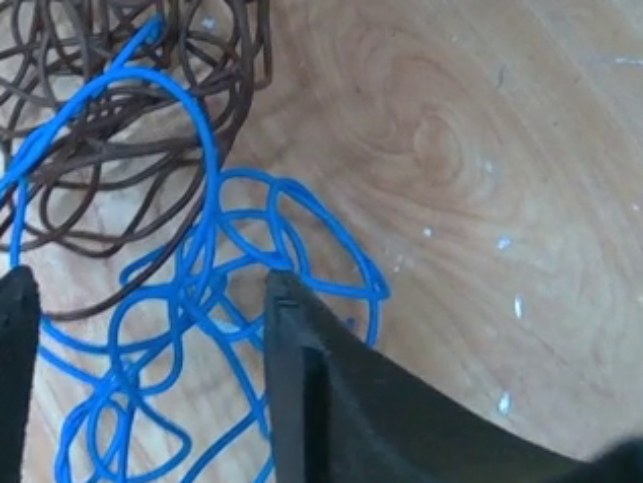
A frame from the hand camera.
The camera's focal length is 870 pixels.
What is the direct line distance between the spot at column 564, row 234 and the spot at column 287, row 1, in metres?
~0.081 metres
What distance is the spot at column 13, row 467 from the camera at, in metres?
~0.125 metres
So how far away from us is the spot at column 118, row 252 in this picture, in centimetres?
~20.9 centimetres
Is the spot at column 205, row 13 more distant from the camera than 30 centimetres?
No
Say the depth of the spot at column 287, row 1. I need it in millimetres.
~203 millimetres
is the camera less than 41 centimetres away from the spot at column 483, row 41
Yes
